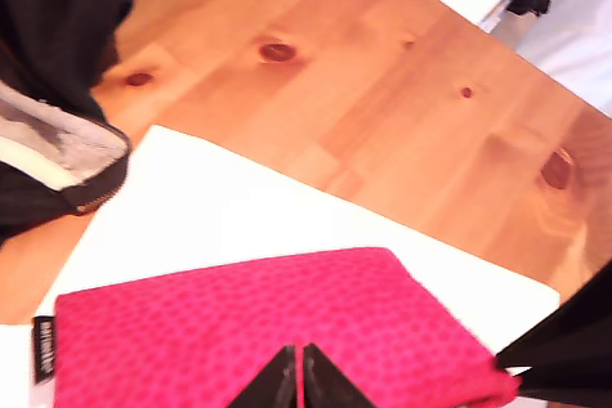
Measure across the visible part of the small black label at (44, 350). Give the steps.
True size ≈ 3.4 cm
Edge pixels: (44, 315), (44, 380)
Apparent size = 380 − 315 = 65 px
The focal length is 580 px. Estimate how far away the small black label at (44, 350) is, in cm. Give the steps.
Distance from the camera = focal length × true size / apparent size = 580 × 3.4 / 65 = 30.3 cm
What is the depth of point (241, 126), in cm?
40.6
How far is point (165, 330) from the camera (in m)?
0.29
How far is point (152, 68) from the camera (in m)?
0.41
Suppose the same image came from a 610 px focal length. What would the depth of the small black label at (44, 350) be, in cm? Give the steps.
Distance from the camera = focal length × true size / apparent size = 610 × 3.4 / 65 = 31.9 cm
